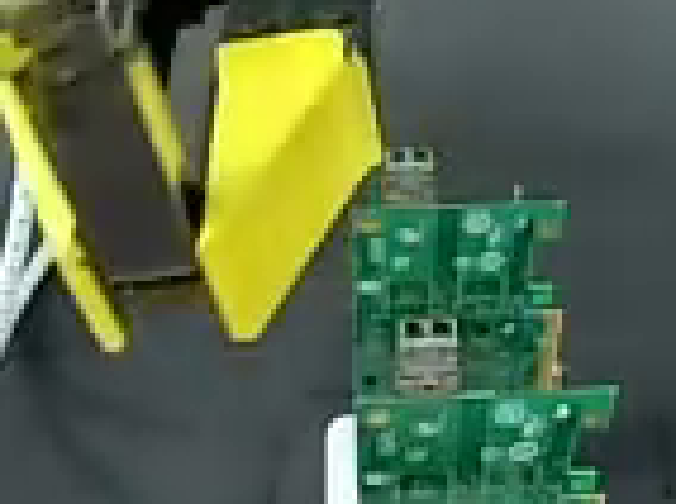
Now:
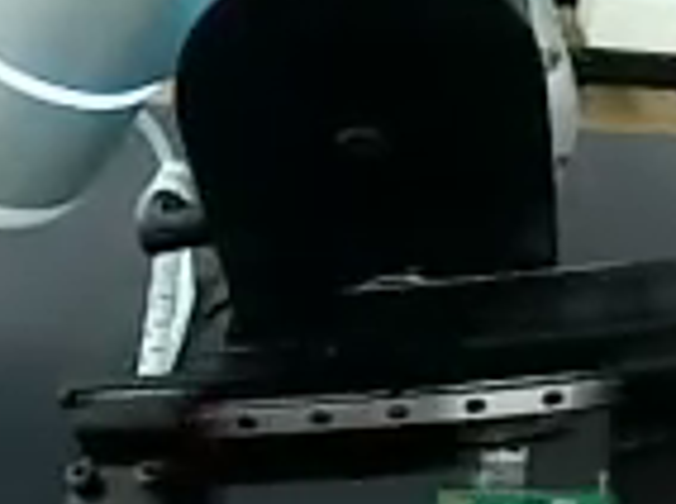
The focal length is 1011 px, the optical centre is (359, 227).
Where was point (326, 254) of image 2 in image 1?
moved
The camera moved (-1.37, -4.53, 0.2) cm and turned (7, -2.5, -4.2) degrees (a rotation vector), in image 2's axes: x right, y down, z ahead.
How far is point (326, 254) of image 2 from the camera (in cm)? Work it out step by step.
Same point in image 1: it moved, so can't triangulate
Depth by eye ≈ 19.2 cm
